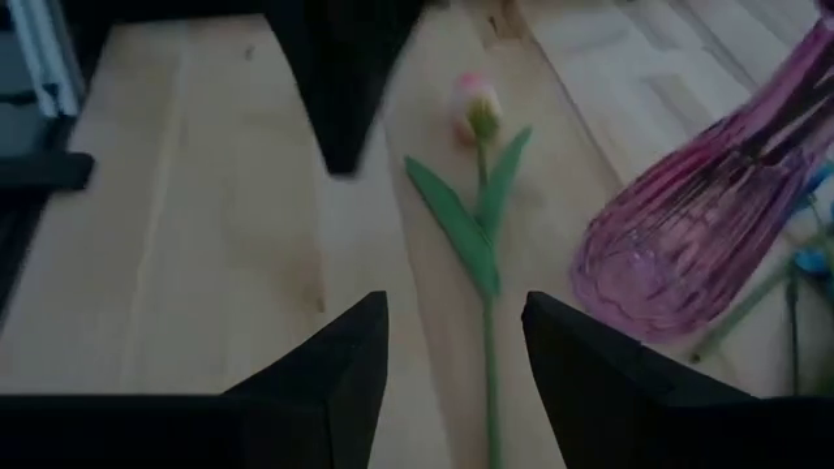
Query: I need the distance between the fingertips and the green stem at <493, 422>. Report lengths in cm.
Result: 9.2cm
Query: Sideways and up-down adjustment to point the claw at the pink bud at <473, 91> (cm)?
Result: right by 2.6cm, up by 4.6cm
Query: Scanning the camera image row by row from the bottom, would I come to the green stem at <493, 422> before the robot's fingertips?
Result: yes
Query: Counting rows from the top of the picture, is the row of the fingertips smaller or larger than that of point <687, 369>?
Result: smaller
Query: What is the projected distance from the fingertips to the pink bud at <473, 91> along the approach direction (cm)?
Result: 21.4cm
